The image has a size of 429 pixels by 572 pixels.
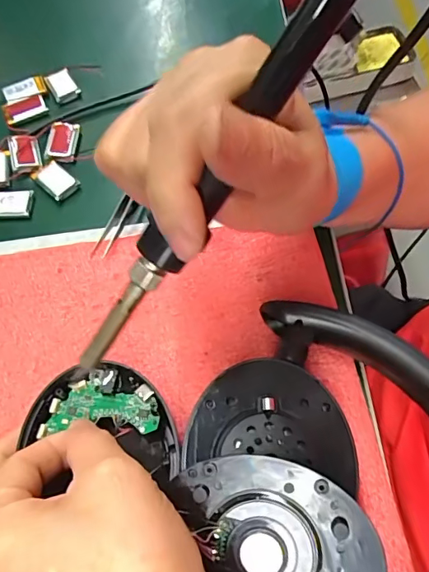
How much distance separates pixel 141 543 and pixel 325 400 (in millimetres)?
105

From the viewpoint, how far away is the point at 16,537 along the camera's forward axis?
0.142m

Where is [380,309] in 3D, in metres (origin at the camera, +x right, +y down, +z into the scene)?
(0.181, 0.028, 0.539)

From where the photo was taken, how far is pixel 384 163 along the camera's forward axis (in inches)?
10.27

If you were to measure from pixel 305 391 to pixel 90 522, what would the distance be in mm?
109

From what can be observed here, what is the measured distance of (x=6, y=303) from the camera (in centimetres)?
27.8

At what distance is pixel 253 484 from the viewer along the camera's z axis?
180 mm

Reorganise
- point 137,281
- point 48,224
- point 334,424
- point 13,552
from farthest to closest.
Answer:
point 48,224 → point 334,424 → point 137,281 → point 13,552

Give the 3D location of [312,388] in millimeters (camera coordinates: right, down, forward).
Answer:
(44, 46, 216)

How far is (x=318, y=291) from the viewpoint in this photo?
262 mm

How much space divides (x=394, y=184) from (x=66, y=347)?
0.198m

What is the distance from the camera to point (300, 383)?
0.217 metres

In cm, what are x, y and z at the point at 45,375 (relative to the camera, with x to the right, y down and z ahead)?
(-9.1, 4.9, 25.5)

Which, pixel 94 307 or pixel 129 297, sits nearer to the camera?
pixel 129 297

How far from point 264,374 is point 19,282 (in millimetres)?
160

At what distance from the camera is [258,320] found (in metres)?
0.263

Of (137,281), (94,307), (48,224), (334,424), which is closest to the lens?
(137,281)

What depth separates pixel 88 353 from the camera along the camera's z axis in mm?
186

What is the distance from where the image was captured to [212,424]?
20.8cm

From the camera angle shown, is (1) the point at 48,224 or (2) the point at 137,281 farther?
(1) the point at 48,224

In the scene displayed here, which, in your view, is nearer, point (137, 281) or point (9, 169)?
point (137, 281)

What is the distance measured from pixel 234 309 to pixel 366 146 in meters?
0.107

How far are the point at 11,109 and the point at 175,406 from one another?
0.264 metres
